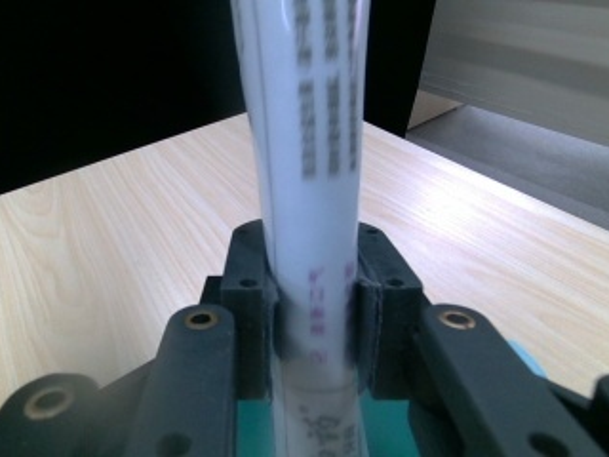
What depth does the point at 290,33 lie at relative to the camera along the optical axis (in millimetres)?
64

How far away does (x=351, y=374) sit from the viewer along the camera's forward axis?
8.9cm

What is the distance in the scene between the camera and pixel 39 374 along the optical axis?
0.236 meters

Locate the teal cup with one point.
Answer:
(255, 429)

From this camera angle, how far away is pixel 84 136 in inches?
29.42

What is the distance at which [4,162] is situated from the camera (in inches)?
27.02

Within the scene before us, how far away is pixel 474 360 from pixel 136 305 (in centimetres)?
25.9

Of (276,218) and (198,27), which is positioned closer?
(276,218)

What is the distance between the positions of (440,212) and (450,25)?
1369mm

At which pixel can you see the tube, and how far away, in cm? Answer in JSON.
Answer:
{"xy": [307, 143], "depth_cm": 7.1}

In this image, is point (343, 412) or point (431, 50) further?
point (431, 50)

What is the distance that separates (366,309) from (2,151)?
2.676ft

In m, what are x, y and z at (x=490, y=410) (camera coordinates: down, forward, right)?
(0.023, 0.053, 0.023)

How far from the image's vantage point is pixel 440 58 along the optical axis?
155.1cm

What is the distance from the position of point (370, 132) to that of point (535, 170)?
1.501 m

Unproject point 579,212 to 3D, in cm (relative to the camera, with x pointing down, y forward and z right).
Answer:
(-5.6, 149.7, 93.6)

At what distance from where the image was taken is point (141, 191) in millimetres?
393

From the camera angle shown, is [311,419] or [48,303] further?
[48,303]

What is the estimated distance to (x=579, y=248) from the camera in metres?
0.313
